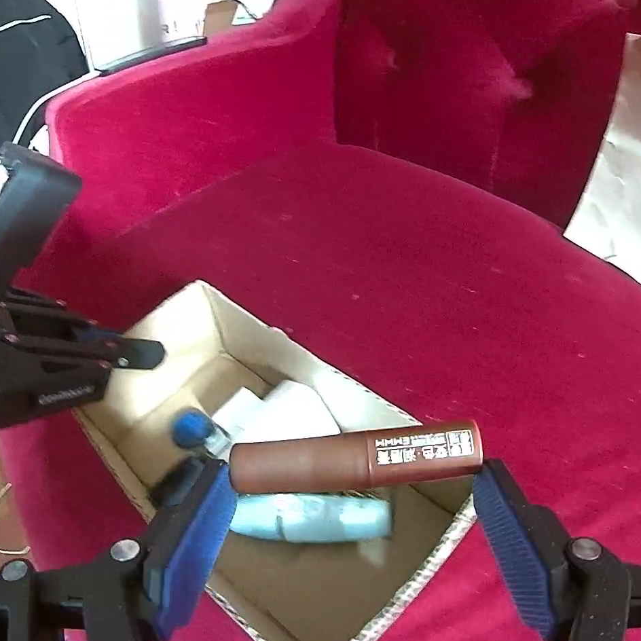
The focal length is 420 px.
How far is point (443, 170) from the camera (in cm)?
48.9
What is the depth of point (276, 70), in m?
0.47
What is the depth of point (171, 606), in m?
0.06
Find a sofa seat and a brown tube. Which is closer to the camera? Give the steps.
Sofa seat: at (434, 290), depth ≈ 33.0 cm
Brown tube: at (366, 459), depth ≈ 10.4 cm
Comparison: 10.4 < 33.0
Answer: brown tube
